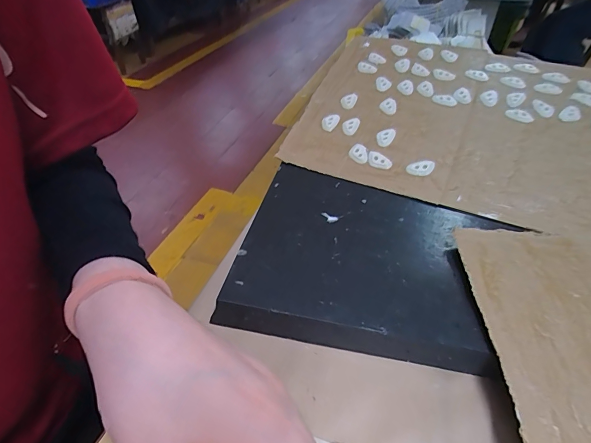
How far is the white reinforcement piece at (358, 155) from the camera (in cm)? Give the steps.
Edges: (358, 143), (358, 163)
Physical size ≈ 1.9 cm
Size in pixels = 163 - 143 = 20 px
Focal length ≈ 370 px
Distance = focal length · physical size / size in pixels = 370 · 1.9 / 20 = 35.1 cm
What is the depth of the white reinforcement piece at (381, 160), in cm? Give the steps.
Edges: (368, 158), (392, 163)
Physical size ≈ 2.4 cm
Size in pixels = √((392 - 368)² + (163 - 158)²) = 25 px
Distance = focal length · physical size / size in pixels = 370 · 2.4 / 25 = 35.5 cm
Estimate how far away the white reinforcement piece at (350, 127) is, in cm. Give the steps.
Edges: (342, 126), (359, 126)
Physical size ≈ 1.8 cm
Size in pixels = 359 - 342 = 17 px
Distance = focal length · physical size / size in pixels = 370 · 1.8 / 17 = 39.2 cm
